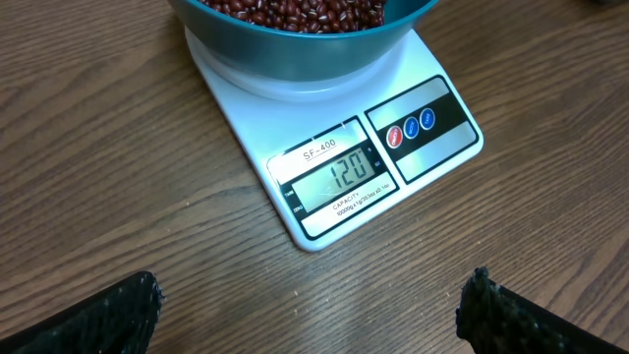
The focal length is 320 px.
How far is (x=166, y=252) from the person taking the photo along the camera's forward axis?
192mm

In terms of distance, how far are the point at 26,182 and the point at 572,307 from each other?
36.1 cm

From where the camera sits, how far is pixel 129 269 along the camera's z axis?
18.6cm

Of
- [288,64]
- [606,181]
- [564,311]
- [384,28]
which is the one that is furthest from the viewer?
[606,181]

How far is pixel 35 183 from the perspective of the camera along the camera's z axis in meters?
0.194

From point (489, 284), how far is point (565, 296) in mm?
187

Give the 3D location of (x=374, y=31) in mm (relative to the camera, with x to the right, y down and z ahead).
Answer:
(24, -59, 129)

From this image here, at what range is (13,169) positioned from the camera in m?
0.195

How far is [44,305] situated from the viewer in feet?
0.577

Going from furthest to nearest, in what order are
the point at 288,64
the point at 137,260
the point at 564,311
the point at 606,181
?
1. the point at 606,181
2. the point at 564,311
3. the point at 137,260
4. the point at 288,64

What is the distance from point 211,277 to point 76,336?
13.1 cm

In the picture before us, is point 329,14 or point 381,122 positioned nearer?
point 329,14

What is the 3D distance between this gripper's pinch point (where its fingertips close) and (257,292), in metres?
0.108

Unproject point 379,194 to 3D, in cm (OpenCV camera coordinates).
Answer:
(4.0, 1.0, 20.3)

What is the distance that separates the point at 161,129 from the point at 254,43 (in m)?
0.113

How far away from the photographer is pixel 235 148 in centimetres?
21.6

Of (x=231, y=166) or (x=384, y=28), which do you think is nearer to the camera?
(x=384, y=28)

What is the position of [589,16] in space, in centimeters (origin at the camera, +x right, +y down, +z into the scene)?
(25.5, -15.1, 29.5)

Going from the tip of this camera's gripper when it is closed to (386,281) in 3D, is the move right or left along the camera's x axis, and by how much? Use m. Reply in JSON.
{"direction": "right", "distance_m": 0.046}

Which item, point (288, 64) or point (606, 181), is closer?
point (288, 64)

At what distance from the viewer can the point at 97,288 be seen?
0.181 meters

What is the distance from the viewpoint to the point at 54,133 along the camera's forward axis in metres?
0.204

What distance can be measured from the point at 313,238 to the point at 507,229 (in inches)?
5.55

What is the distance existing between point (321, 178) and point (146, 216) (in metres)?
0.111

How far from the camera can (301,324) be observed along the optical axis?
0.622 feet

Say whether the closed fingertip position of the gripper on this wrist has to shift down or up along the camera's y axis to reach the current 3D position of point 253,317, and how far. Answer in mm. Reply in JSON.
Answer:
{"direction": "down", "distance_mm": 48}

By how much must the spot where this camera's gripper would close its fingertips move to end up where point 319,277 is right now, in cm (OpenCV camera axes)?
(0.3, 2.8, 10.3)
